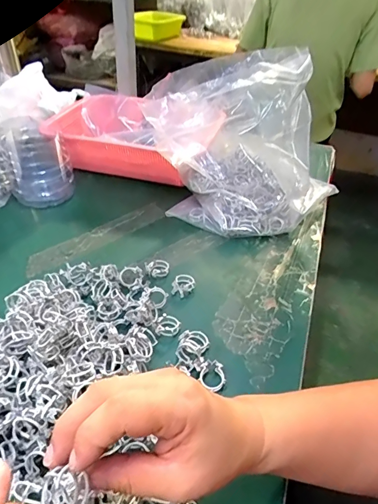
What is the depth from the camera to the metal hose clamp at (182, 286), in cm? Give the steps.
Opposite edges: (171, 285), (195, 285)
Physical size across the line of sight ≈ 3.0 cm
Apparent size = 195 − 171 = 24 px
Focal length ≈ 390 px
Depth = focal length × physical size / apparent size = 390 × 3.0 / 24 = 48.8 cm
